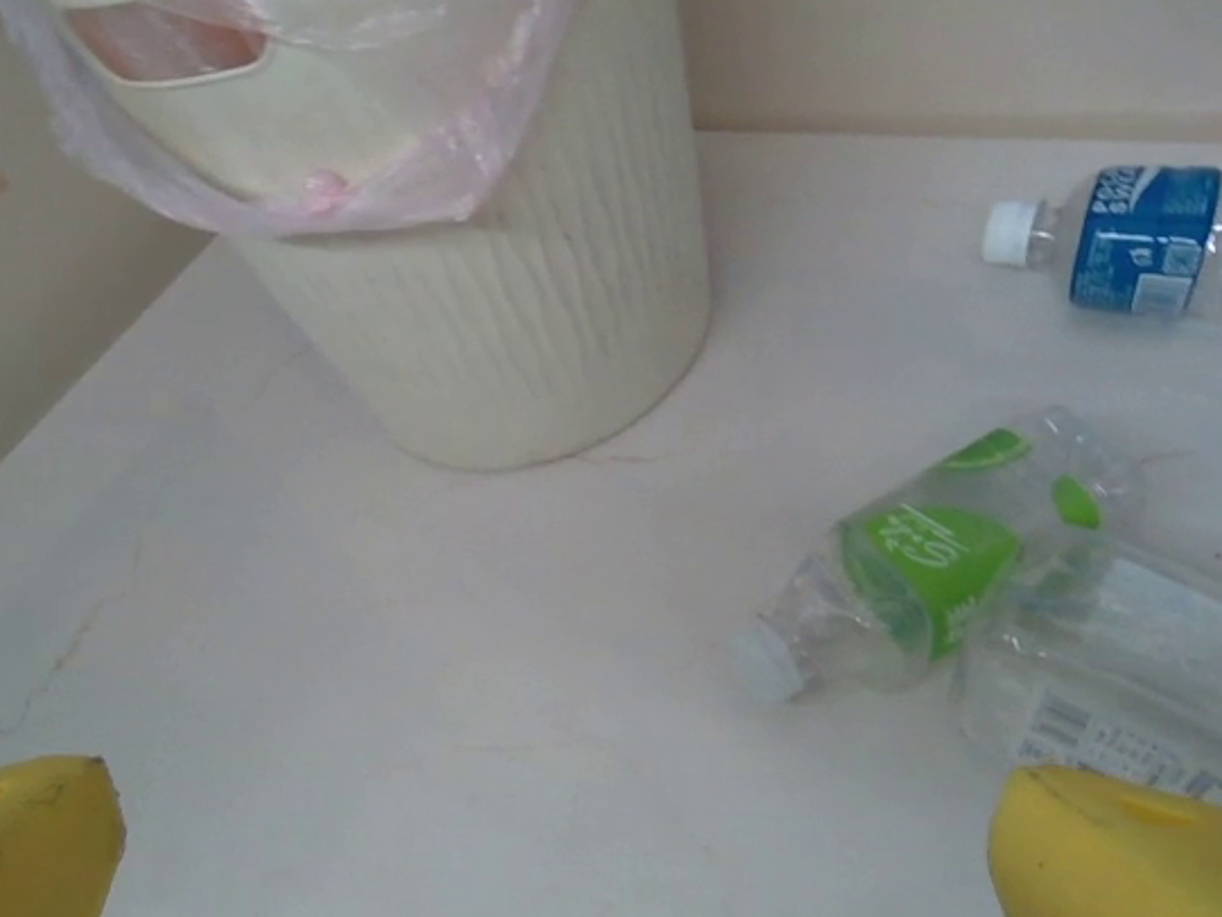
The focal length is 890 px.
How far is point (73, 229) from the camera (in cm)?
70.8
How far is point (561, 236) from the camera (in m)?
0.368
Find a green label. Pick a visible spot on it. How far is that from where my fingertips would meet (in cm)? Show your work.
Where the fingertips would meet: at (552, 807), depth ≈ 9.4 cm
Green label: at (943, 552), depth ≈ 31.7 cm
Forward = object depth - fingertip depth = 31.7 - 9.4 = 22.3 cm
Right of the fingertips ≈ 14.3 cm
Down from the fingertips ≈ -1.1 cm
Distance = √(forward² + right² + down²) = √(22.3² + 14.3² + (-1.1)²) = 26.5 cm
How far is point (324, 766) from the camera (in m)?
0.408
